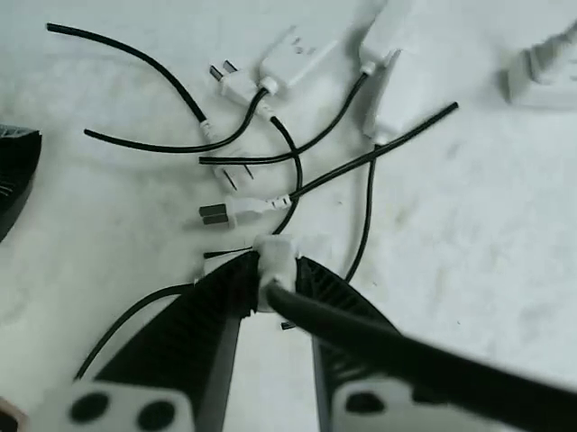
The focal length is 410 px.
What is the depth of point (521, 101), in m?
0.257
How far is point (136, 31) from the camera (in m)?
0.306
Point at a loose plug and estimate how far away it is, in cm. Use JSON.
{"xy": [236, 213], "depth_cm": 23.7}
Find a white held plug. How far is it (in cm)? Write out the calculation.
Pixel: (275, 247)
Edges: (259, 274), (296, 272)
Apparent size = √((296 − 259)² + (274 − 272)²) = 37 px
Real size ≈ 1.2 cm
Depth = focal length × real size / apparent size = 410 × 1.2 / 37 = 13.3 cm
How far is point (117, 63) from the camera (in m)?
0.298
